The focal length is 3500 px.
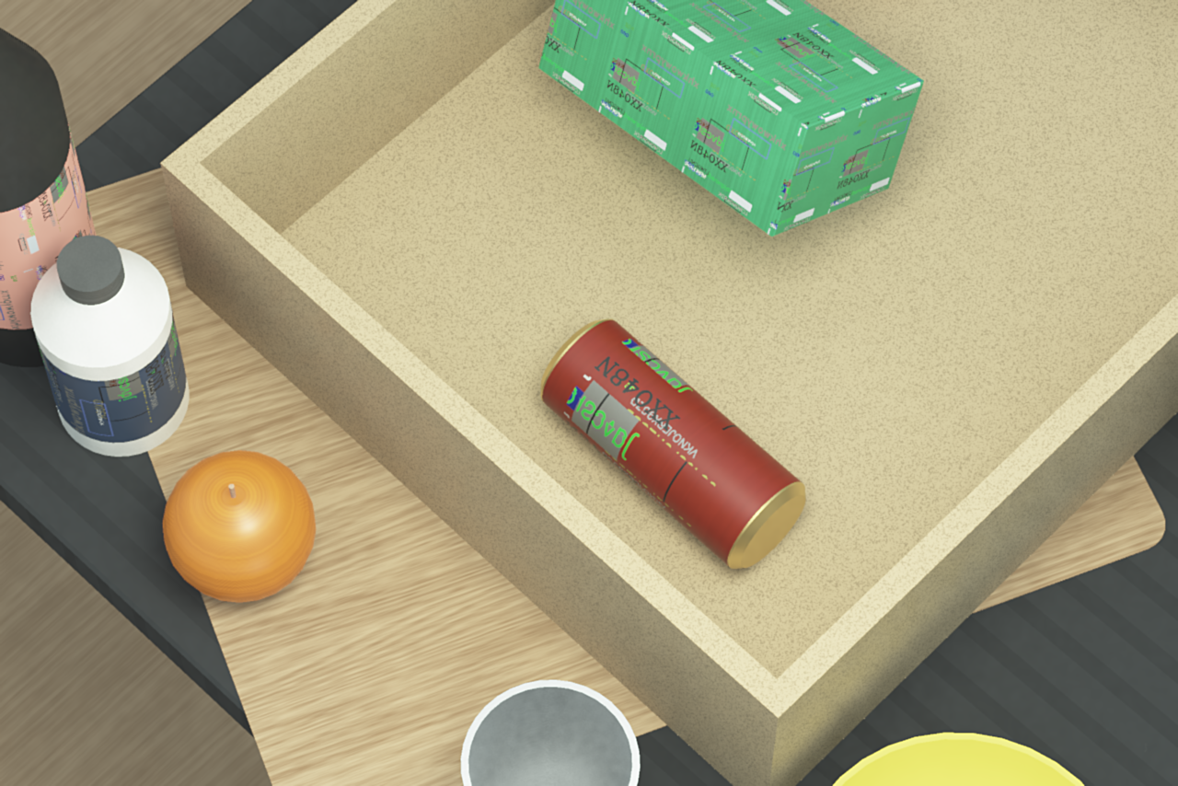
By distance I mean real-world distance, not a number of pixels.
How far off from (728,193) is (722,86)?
0.05m

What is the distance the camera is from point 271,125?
168.2 cm

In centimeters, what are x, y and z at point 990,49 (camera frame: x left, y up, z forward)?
(-20.9, 17.9, 182.0)

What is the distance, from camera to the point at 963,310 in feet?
5.74

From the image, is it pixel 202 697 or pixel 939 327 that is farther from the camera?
pixel 202 697

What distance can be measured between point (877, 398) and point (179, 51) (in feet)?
3.46

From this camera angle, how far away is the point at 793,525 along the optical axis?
5.523 ft

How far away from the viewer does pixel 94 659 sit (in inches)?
95.12

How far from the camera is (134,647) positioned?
7.941ft

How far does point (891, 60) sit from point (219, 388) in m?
0.37

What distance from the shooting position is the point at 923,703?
165.6 cm

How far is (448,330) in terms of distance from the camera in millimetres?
1744

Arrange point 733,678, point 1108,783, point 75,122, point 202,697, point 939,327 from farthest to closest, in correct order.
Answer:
point 75,122, point 202,697, point 939,327, point 1108,783, point 733,678

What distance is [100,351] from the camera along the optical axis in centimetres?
162.8

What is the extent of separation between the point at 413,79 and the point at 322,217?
0.08m

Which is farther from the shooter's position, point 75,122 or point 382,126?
point 75,122

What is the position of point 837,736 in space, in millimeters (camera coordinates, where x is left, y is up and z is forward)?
(-116, -161, 1636)
